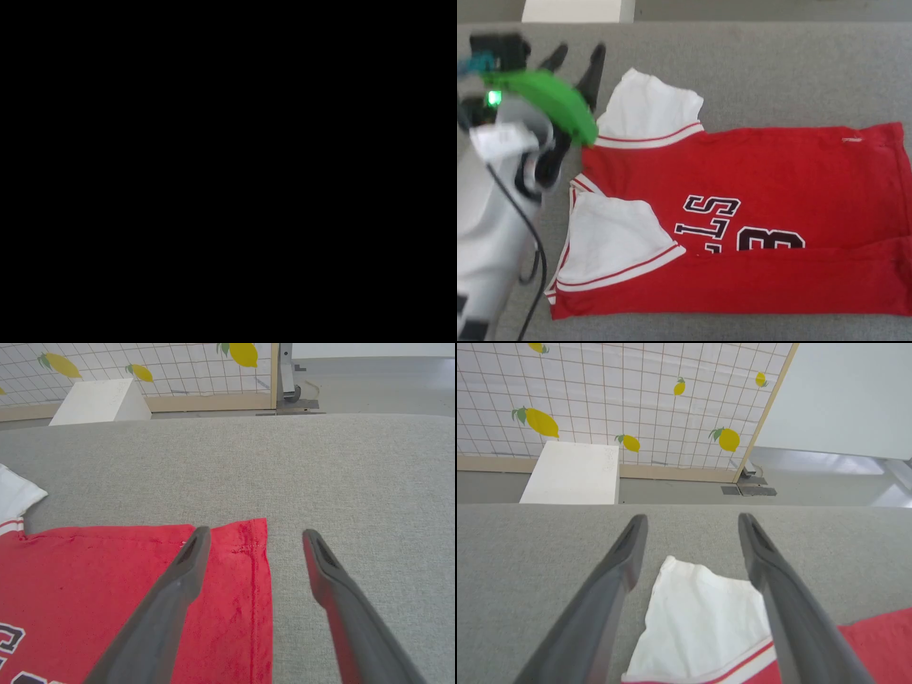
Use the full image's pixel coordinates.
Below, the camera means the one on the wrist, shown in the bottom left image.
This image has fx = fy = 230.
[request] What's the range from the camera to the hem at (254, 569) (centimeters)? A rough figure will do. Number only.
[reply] 22
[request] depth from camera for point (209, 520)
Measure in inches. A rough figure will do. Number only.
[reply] 10
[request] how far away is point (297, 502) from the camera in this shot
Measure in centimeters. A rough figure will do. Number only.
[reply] 25
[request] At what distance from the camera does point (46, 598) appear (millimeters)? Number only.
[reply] 234
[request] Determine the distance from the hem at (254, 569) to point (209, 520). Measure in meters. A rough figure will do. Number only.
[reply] 0.07
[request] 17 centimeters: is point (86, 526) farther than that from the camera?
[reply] Yep
